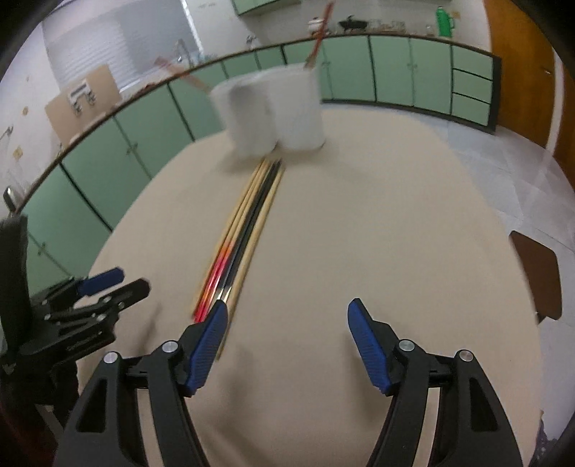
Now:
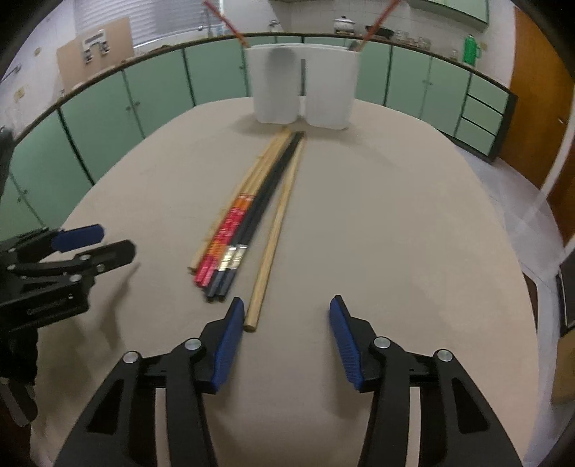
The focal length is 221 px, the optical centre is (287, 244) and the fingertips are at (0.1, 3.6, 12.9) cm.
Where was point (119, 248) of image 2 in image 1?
[134, 286]
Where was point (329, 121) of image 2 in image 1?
[304, 143]
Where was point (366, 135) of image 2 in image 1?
[343, 150]
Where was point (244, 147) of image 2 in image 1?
[229, 187]
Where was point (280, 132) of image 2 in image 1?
[259, 166]
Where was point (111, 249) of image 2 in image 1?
[129, 288]
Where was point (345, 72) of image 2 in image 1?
[304, 94]
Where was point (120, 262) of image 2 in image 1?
[136, 298]
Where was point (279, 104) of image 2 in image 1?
[254, 138]
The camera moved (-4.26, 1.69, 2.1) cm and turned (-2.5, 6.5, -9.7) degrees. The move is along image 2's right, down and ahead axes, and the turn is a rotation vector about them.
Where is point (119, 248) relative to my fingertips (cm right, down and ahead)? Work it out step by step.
In image 1: (134, 286)
Lens distortion: too large to triangulate
Depth by eye ≈ 12.4 cm
Right of the camera ≈ -12.0 cm
Down from the camera ≈ 0.2 cm
Offset = (right, down, depth) − fingertips = (-12.0, 0.2, 12.4) − (0.1, 3.6, 12.9) = (-12.1, -3.4, -0.5) cm
Between the fingers? no
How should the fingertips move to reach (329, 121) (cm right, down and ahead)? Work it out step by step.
In image 1: (304, 143)
Lens distortion: too large to triangulate
Depth by eye ≈ 27.1 cm
Right of the camera ≈ 5.9 cm
Down from the camera ≈ -17.3 cm
Offset = (right, down, depth) − fingertips = (5.9, -17.3, 27.1) − (0.1, 3.6, 12.9) = (5.8, -20.9, 14.2) cm
Between the fingers? no
